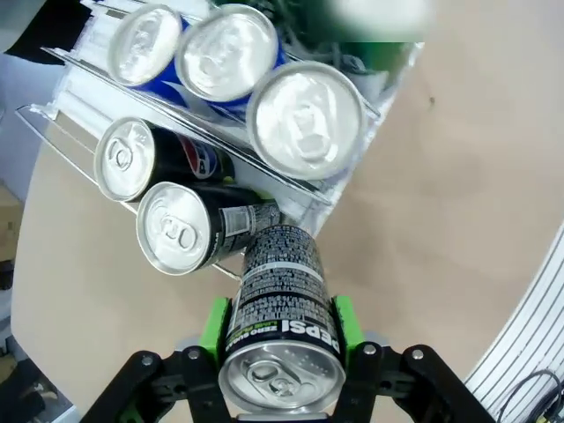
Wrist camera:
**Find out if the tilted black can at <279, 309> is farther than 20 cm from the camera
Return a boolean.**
False

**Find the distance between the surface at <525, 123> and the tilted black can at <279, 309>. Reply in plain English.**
roughly 29.1 cm

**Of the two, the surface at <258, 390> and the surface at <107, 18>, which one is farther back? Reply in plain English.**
The surface at <107, 18>, it's more distant.

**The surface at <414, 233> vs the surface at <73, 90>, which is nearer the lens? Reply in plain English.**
The surface at <414, 233>.

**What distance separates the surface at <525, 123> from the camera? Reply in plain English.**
The camera is 23.5 cm from the surface at <525, 123>.

